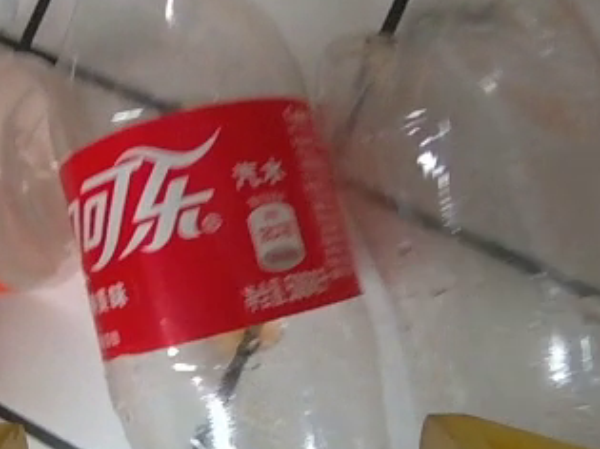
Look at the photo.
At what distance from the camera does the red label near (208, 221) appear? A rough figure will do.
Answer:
15 centimeters, roughly.
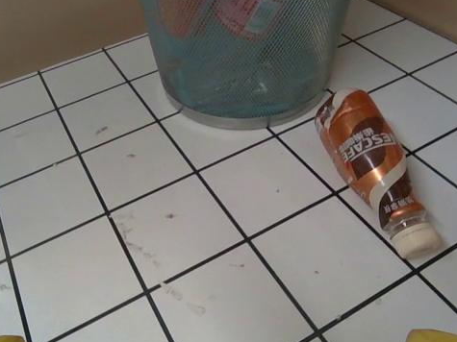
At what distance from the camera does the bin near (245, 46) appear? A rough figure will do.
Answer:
34 centimeters, roughly.
